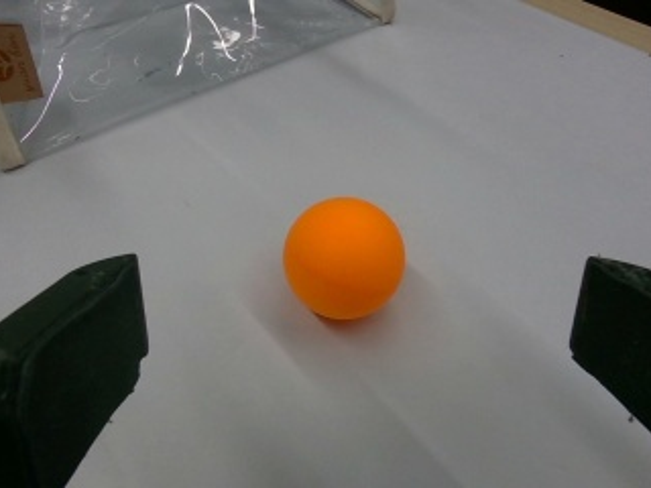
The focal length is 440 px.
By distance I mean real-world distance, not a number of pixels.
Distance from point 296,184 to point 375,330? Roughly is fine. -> I get 3 inches.
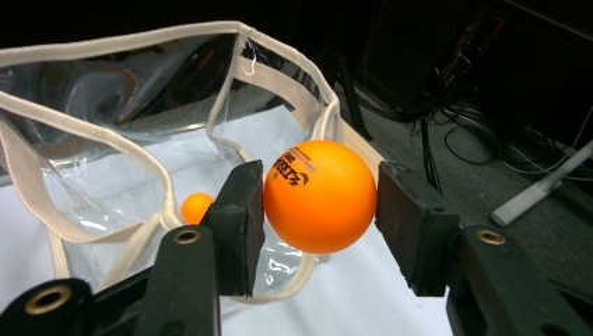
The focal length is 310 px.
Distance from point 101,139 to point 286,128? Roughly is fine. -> I get 13 inches.
